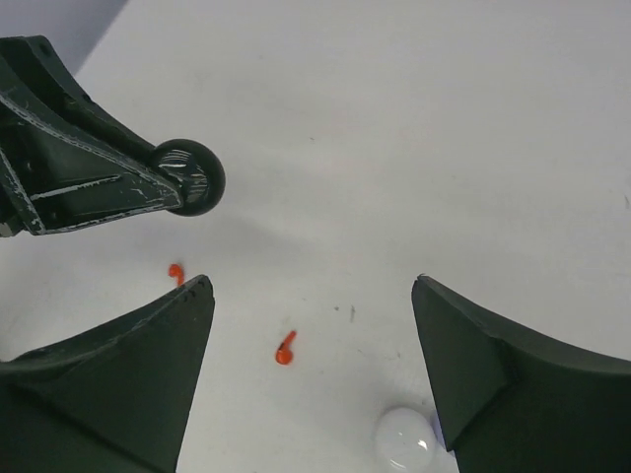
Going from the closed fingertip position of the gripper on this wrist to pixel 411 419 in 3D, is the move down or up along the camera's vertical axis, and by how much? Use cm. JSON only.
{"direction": "down", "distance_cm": 12.7}

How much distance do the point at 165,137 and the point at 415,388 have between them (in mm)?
450

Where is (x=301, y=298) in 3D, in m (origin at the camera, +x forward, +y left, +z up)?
(0.388, 0.016, -0.059)

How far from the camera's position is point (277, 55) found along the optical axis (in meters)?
0.53

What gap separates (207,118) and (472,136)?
341mm

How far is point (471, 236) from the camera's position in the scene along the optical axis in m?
0.36

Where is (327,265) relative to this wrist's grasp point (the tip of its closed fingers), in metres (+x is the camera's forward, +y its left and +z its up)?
(0.244, -0.013, -0.009)

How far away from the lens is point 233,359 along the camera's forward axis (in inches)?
15.09

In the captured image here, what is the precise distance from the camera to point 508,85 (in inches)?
16.38

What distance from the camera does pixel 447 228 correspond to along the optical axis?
14.73 inches

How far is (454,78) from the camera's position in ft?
1.44

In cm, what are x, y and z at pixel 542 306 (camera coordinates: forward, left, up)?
(32.5, -19.3, -5.8)

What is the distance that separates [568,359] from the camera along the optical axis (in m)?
0.07

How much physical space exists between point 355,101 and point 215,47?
261 millimetres

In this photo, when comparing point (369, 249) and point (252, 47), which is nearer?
point (369, 249)

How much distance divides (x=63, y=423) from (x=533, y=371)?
0.08m

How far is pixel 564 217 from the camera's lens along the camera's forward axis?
1.142 ft

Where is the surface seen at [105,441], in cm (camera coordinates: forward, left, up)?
(7.5, 4.1, -4.0)

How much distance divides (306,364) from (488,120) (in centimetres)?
31.4

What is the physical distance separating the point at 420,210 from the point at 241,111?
0.910ft

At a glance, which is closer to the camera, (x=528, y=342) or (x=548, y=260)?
(x=528, y=342)

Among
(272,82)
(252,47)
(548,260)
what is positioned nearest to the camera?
(548,260)

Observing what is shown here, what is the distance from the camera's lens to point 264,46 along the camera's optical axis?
548 millimetres

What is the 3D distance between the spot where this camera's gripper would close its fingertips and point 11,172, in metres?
0.17

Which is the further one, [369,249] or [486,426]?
[369,249]

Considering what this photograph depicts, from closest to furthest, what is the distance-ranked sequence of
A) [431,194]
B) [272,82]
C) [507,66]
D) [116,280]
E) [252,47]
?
[431,194] < [507,66] < [116,280] < [272,82] < [252,47]

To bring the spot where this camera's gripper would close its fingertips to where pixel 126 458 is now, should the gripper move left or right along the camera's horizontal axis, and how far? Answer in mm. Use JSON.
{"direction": "left", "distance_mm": 40}
